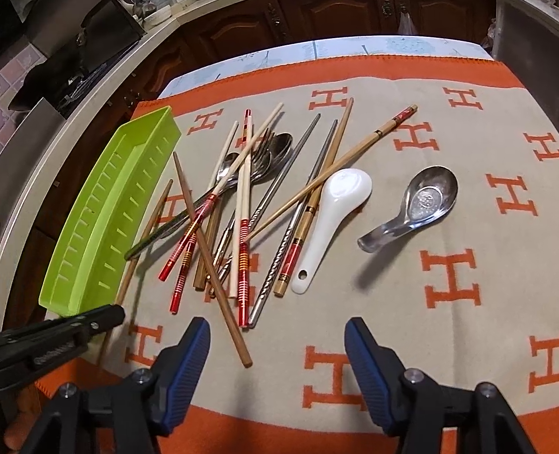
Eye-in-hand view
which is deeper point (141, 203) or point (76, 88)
Of point (141, 203) and point (76, 88), the one sitting further away is point (76, 88).
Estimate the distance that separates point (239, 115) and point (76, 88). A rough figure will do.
In the real scene, point (239, 115) and point (76, 88) are separated by 65 cm, point to point.
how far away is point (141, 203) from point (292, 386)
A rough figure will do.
From point (292, 386) to point (141, 203) it is 26 cm.
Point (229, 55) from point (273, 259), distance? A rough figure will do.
Straight-line distance, point (229, 55) to point (273, 259): 92 cm.
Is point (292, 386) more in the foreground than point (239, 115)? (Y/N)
Y
